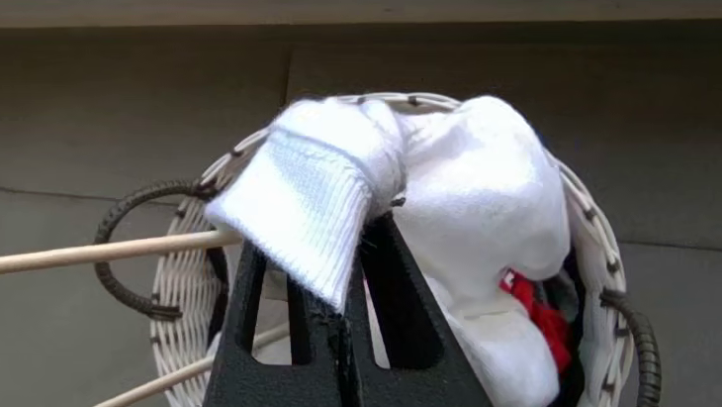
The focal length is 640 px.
Please give distance of point (683, 373) from point (102, 158). [cm] Leave out the unit. Answer: 83.7
Less than 200cm from the camera: is that where point (55, 286) is? (yes/no) Answer: yes
In this picture, how far from the camera is point (102, 158) in cm? Leave out the unit. Answer: 97.2
From where this photo was taken, how far away is point (338, 53) in cm? Leave out the unit. Answer: 90.0
What's farther from the viewpoint: point (1, 230) or point (683, 373)? Answer: point (1, 230)
Estimate the camera's range to point (639, 209). [cm] Leave out the unit. Answer: 82.2
Work out how far point (204, 1) is from the camera's viewpoint. [cm] Leave out the unit. Answer: 76.9
